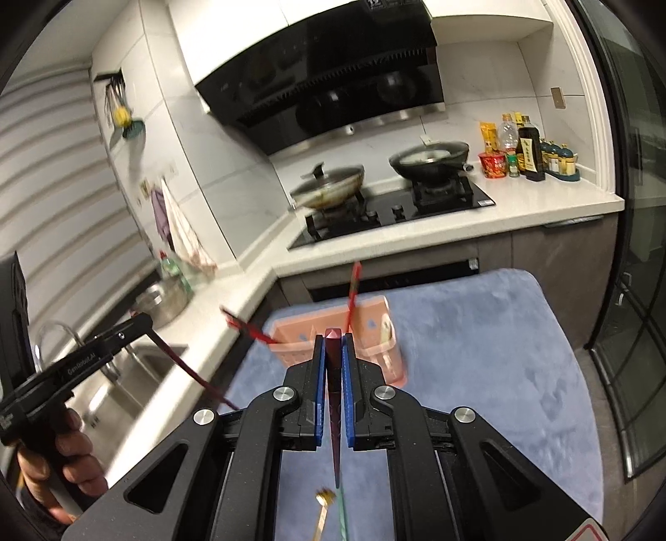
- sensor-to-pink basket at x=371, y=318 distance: 16 inches
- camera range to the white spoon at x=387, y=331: 15 inches
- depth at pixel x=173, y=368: 22 inches
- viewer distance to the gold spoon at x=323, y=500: 10 inches
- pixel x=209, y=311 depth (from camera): 30 inches
